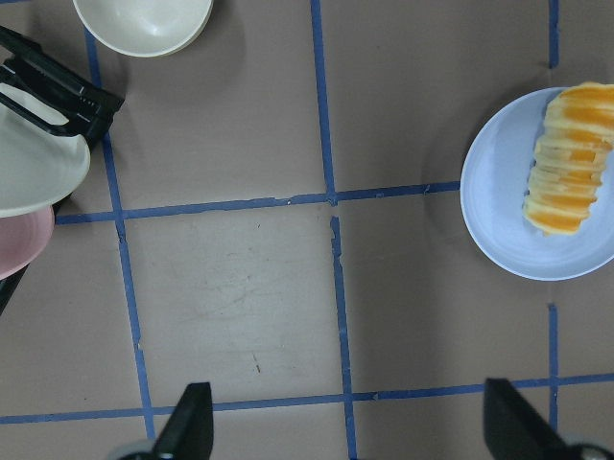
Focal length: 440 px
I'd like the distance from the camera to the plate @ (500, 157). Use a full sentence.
The distance from the camera to the plate @ (500, 157) is 476 millimetres.
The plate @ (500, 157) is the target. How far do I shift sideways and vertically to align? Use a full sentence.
For the TCP to aim directly at the plate @ (500, 157), the required in-plane correction is 189 millimetres right and 100 millimetres up.
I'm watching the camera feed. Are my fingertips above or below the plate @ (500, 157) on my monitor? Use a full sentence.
In the photo, the fingertips are below the plate @ (500, 157).
